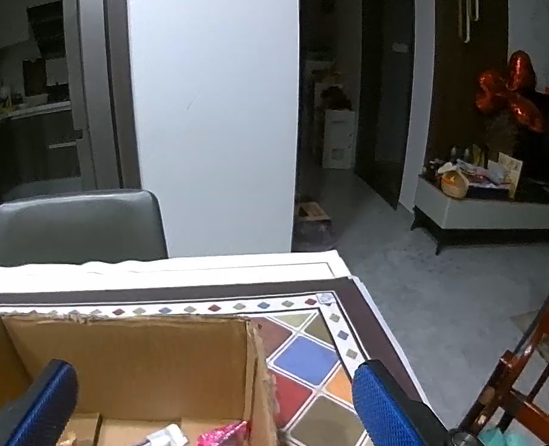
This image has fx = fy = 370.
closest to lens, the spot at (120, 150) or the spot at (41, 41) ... the spot at (120, 150)
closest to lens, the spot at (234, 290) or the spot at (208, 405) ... the spot at (208, 405)
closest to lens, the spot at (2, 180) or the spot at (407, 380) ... the spot at (407, 380)
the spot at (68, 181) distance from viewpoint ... 9.6 ft
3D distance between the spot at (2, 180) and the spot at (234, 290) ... 11.1 ft
